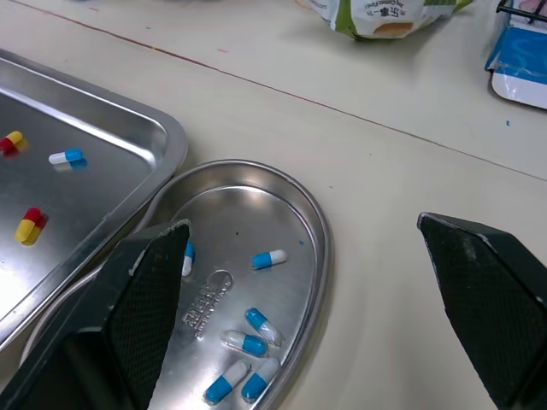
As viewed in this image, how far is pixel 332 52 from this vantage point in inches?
13.34

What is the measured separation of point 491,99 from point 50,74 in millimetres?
382

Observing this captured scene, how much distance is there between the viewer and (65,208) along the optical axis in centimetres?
21.7

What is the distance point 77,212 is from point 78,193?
0.054ft

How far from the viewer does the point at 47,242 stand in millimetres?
202

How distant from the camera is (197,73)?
0.31 metres

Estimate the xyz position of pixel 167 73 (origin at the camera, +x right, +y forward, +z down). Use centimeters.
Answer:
(-9.9, 30.9, -12.3)

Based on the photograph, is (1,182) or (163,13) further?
(163,13)

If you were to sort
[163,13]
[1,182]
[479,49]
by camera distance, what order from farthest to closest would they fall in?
[163,13] > [479,49] > [1,182]

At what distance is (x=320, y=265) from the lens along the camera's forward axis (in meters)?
0.18

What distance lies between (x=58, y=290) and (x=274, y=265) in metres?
0.11

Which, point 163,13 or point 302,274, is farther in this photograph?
point 163,13

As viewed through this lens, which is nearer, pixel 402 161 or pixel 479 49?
pixel 402 161

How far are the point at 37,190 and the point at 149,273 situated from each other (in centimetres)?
20.7

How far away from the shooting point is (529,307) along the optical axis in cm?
6.0

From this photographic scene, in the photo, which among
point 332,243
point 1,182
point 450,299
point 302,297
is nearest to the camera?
point 450,299

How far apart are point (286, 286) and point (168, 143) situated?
125 millimetres

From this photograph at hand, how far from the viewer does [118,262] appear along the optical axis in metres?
0.07

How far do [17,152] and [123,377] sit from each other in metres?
0.26

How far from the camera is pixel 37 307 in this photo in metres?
0.15

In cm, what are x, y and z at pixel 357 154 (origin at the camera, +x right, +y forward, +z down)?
(6.2, 24.8, -3.8)

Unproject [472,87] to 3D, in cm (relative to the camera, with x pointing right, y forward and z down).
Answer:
(18.4, 30.7, -11.0)

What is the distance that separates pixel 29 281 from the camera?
0.611 ft
